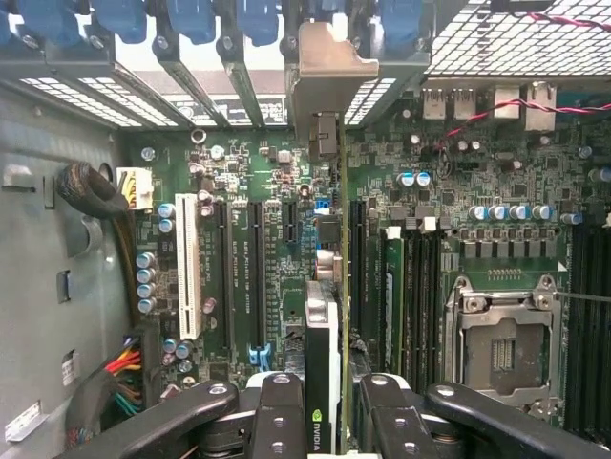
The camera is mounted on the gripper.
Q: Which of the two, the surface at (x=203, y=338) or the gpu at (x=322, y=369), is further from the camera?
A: The surface at (x=203, y=338)
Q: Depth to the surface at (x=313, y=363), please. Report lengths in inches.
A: 4.7 in
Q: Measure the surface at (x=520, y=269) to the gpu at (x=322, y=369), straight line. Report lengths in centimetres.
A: 17.9 cm
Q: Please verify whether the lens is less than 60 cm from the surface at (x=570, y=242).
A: Yes
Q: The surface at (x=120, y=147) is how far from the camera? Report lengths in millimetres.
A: 223 mm
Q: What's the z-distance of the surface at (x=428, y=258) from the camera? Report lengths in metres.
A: 0.234 m
